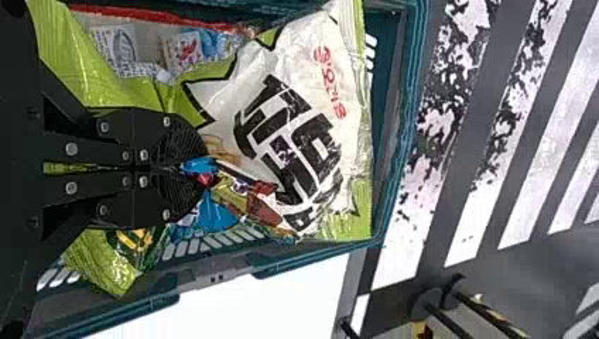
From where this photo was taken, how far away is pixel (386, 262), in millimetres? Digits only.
1883
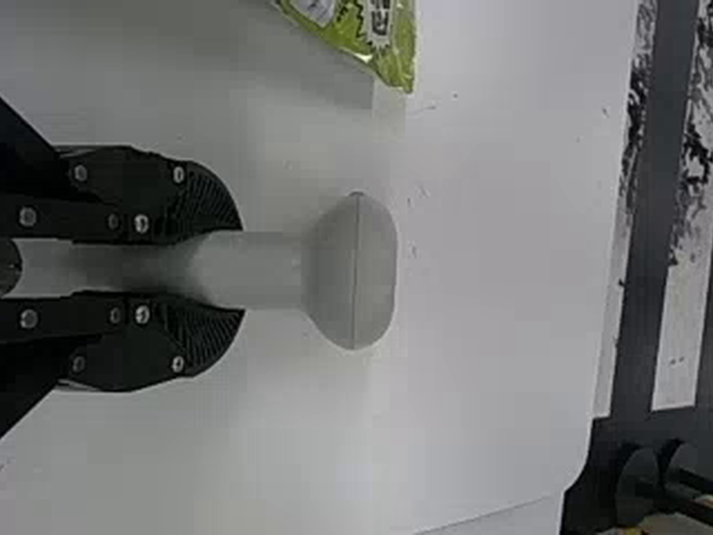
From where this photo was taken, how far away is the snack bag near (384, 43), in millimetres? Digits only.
240
